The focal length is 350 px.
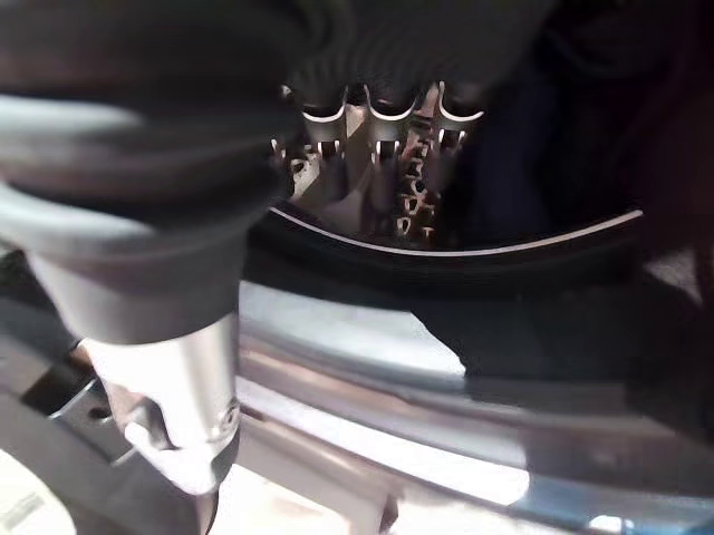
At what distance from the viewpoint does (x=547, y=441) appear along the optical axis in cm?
11.6

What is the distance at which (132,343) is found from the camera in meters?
0.066

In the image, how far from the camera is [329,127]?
0.124m

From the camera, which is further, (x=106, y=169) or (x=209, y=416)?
(x=209, y=416)

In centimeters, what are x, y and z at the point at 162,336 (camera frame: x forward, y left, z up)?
(6.8, 3.4, -1.0)

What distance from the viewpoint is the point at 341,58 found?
7.0 centimetres

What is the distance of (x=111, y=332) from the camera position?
6.3cm

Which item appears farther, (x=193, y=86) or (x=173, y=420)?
(x=173, y=420)

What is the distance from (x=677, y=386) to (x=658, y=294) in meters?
0.031

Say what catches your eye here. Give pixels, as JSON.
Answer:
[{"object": "shiny door ring", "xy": [469, 251]}]

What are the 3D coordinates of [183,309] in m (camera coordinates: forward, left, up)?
(0.065, 0.029, -0.005)

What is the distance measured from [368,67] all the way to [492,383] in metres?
0.104

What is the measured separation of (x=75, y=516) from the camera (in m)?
0.146

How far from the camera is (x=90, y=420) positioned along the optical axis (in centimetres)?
13.6

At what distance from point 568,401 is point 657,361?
30 mm

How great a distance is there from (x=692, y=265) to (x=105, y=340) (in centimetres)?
16.6

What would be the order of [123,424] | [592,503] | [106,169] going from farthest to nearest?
1. [592,503]
2. [123,424]
3. [106,169]

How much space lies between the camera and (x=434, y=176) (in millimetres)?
158
